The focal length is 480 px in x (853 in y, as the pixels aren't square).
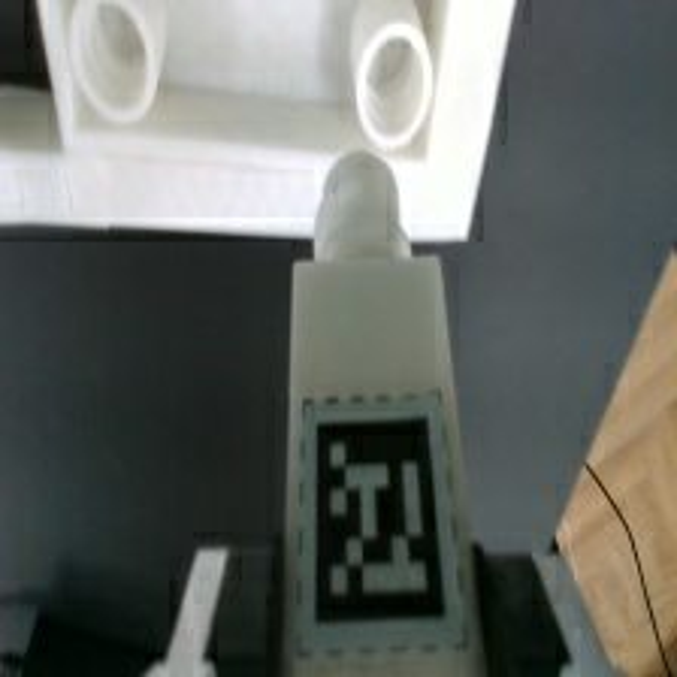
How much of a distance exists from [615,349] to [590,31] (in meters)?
0.141

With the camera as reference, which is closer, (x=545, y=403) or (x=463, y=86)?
(x=463, y=86)

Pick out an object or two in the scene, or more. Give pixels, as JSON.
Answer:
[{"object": "leg block", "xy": [370, 424]}]

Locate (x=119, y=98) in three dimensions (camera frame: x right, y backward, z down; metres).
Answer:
(-0.093, -0.200, -0.055)

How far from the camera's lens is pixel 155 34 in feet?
0.637

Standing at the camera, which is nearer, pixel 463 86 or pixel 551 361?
pixel 463 86

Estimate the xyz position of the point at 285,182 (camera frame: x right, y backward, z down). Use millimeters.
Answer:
(-26, -217, -39)

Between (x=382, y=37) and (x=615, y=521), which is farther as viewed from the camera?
(x=615, y=521)

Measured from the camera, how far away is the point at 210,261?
0.874 feet

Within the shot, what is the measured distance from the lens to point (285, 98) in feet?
0.753

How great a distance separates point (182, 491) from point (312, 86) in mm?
198

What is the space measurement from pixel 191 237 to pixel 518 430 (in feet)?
0.780

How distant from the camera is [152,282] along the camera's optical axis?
0.269 meters

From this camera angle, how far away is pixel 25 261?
0.256m

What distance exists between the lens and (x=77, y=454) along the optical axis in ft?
1.038

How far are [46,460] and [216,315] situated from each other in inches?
5.37

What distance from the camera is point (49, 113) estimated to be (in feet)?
0.703

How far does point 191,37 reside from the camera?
0.215 m
